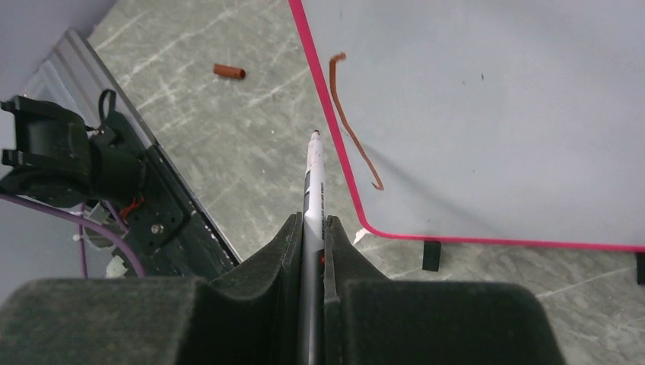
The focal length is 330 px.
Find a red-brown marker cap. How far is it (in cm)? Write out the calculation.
Pixel: (228, 71)
Opposite edges: (212, 69), (245, 75)
Apparent span = √((245 - 212)² + (75 - 69)²) = 34 px
Real span ≈ 4.2 cm
Depth = focal length × real span / apparent span = 330 × 4.2 / 34 = 40.8 cm
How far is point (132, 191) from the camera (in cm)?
38.4
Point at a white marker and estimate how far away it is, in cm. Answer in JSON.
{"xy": [313, 175], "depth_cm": 15.7}
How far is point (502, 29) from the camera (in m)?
0.132
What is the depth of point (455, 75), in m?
0.152
